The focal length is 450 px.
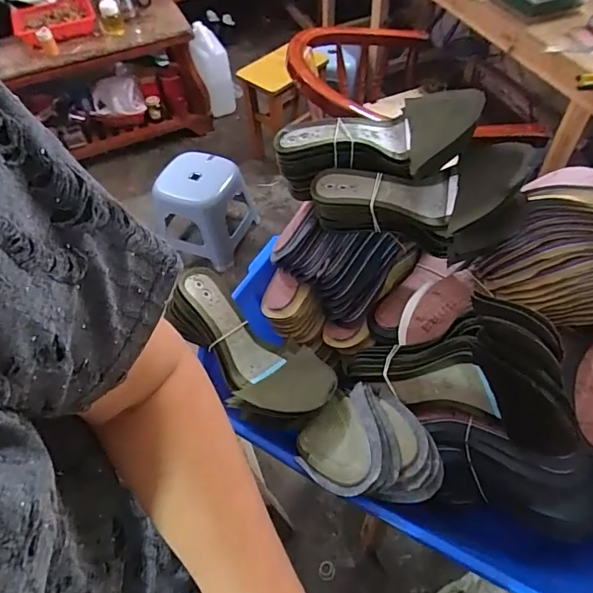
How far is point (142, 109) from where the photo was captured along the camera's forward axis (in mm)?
2077

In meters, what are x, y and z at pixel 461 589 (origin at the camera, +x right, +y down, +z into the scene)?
(0.387, 0.689, 1.048)

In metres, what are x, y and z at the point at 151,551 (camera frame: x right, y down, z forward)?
(-0.119, 0.210, 0.366)

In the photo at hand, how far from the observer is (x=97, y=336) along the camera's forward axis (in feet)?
0.705

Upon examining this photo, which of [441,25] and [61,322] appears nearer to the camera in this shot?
[61,322]

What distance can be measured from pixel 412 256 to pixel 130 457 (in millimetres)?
497

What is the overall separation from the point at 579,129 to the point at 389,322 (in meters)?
0.932

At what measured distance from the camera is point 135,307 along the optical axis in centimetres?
23.5

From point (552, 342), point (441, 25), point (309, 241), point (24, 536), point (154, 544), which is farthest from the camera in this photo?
point (441, 25)

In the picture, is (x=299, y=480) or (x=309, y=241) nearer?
(x=309, y=241)

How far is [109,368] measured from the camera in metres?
0.236

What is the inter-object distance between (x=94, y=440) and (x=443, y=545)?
0.370 metres

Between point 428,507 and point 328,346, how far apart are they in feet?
0.849

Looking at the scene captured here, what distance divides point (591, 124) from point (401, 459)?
1080 millimetres

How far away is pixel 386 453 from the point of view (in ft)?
1.618

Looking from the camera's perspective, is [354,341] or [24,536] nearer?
[24,536]

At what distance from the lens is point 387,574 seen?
1.097 meters

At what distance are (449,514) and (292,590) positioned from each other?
0.383 meters

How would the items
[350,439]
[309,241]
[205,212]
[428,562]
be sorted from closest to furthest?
[350,439], [309,241], [428,562], [205,212]

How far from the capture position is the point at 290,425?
1.813 feet

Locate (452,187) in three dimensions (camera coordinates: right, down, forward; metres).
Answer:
(0.194, -0.136, 0.556)

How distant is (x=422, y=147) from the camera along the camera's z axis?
1.728 feet

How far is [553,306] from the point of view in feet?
1.755
